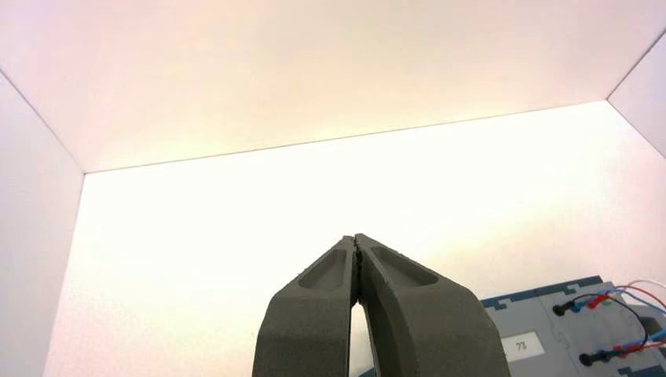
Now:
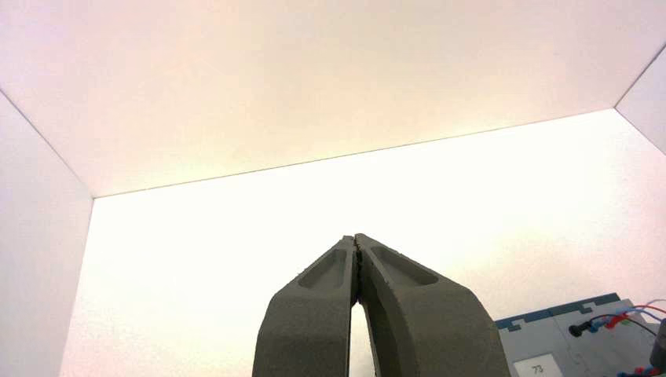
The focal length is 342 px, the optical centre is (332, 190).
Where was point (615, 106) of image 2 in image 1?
[607, 98]
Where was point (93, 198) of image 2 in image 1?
[84, 173]
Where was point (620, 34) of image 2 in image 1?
[615, 25]
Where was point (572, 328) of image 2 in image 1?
[555, 308]
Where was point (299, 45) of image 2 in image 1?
[297, 23]
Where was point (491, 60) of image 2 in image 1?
[488, 46]
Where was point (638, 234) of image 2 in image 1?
[624, 222]
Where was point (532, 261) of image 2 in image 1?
[521, 246]
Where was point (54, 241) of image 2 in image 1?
[47, 213]
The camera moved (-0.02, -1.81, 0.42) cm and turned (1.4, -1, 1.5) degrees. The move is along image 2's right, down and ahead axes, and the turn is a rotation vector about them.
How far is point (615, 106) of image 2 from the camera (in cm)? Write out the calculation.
In image 1: (607, 98)
Lens distortion: small
Corrected for the turn = (607, 98) rotated by (-1.4, 1, -1.5) degrees = (613, 98)
Shift in y = 98 - 106 = -8 px, too small to triangulate
Depth by eye ≈ 77.6 cm
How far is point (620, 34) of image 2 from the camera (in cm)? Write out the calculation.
In image 1: (615, 25)
Lens distortion: small
Corrected for the turn = (615, 25) rotated by (-1.4, 1, -1.5) degrees = (617, 25)
Shift in y = 25 - 34 = -9 px, too small to triangulate
Depth by eye ≈ 61.5 cm
